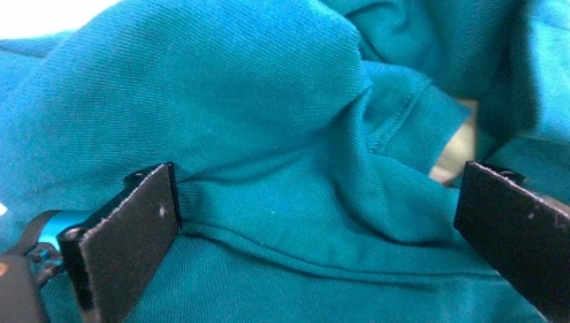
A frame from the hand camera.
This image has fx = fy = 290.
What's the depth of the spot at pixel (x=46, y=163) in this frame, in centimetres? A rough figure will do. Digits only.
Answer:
8
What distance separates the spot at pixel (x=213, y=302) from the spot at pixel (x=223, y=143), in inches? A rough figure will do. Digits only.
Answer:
2
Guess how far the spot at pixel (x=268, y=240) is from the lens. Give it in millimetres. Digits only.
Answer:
90
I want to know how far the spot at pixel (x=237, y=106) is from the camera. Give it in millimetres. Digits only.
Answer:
82
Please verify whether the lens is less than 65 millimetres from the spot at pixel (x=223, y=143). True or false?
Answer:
false
